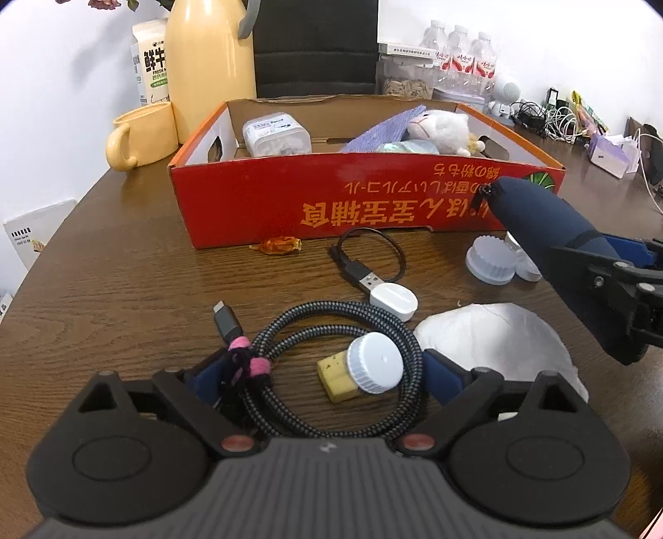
Question: How far does the spot at (x=381, y=368) lie from the point of view of this shot?
1) 295 mm
2) 135 mm
3) 62 mm
Answer: 2

Question: Measure how far the spot at (x=106, y=214) and the spot at (x=175, y=127) are from each other.
1) 196 mm
2) 373 mm
Answer: 1

Question: Report the depth value at the spot at (x=399, y=176).
1) 130 mm
2) 202 mm
3) 54 mm
4) 84 mm
Answer: 2

Question: please estimate depth for the spot at (x=511, y=202)
1) 66 mm
2) 233 mm
3) 153 mm
4) 101 mm
Answer: 3

